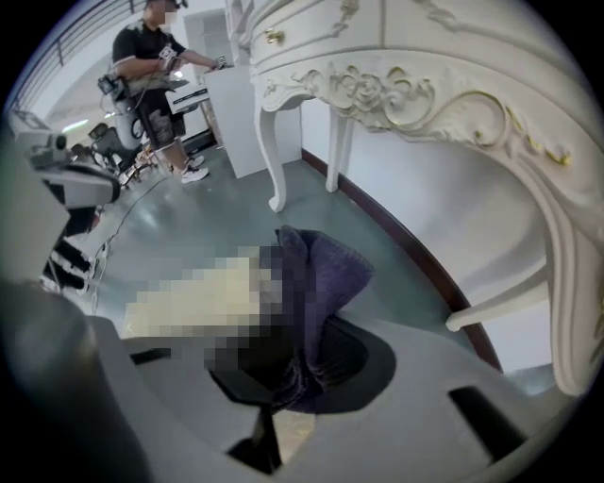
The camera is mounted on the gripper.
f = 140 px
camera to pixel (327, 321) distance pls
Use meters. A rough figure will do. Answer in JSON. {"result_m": 0.08}
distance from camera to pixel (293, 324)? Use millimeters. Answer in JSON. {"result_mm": 83}
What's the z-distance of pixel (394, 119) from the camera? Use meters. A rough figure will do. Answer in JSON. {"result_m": 0.10}
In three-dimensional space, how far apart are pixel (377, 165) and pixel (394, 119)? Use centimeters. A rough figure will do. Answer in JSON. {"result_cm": 59}
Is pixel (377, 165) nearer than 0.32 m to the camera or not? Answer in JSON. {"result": false}
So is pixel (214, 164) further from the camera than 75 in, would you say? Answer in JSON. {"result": false}
